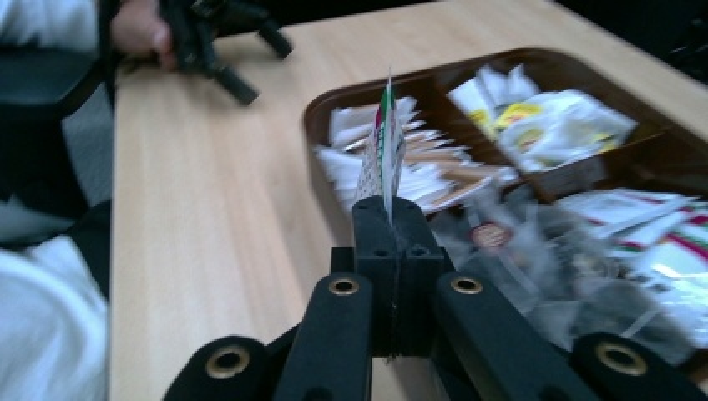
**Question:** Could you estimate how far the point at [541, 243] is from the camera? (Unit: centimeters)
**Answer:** 20.1 cm.

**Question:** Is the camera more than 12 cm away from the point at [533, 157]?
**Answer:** Yes.

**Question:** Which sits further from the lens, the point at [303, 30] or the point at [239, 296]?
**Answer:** The point at [303, 30].

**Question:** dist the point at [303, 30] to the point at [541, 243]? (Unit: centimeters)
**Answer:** 40.2 cm.

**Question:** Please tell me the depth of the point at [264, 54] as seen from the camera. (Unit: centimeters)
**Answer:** 43.4 cm.

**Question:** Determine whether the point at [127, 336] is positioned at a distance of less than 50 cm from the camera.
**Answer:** Yes.

